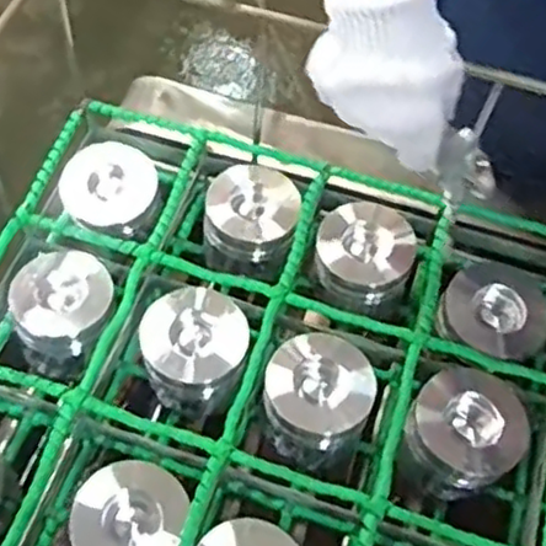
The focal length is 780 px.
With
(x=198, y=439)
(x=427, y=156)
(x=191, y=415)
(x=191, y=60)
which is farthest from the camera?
(x=191, y=60)

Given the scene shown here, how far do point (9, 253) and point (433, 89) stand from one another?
43.1 centimetres

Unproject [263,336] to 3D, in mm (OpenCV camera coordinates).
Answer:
(-9, 56, 694)

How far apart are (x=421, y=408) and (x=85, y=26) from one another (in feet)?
4.83

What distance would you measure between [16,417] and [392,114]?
1.491 feet

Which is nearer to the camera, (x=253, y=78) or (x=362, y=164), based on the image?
(x=362, y=164)

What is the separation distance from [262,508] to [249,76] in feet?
4.57

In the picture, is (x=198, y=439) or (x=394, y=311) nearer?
(x=198, y=439)

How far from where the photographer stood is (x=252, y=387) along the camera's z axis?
0.68 meters

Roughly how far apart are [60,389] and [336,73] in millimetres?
349

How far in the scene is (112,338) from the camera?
70.2 centimetres

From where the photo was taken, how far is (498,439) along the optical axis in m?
0.68

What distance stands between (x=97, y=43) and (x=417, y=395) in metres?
1.47

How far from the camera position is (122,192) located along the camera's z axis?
0.78 m

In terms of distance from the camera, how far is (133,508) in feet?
2.05

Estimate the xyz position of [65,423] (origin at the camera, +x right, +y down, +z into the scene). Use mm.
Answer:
(-172, 124, 638)

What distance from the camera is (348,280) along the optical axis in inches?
30.33

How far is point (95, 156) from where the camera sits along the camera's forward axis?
79.2cm

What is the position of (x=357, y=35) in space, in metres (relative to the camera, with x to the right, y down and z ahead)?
(0.056, -0.160, 0.526)

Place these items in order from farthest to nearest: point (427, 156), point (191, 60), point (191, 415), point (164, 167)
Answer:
point (191, 60)
point (164, 167)
point (191, 415)
point (427, 156)

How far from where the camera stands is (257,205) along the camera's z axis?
77.6cm

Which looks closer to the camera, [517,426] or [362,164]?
[517,426]

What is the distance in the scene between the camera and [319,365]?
2.275 feet
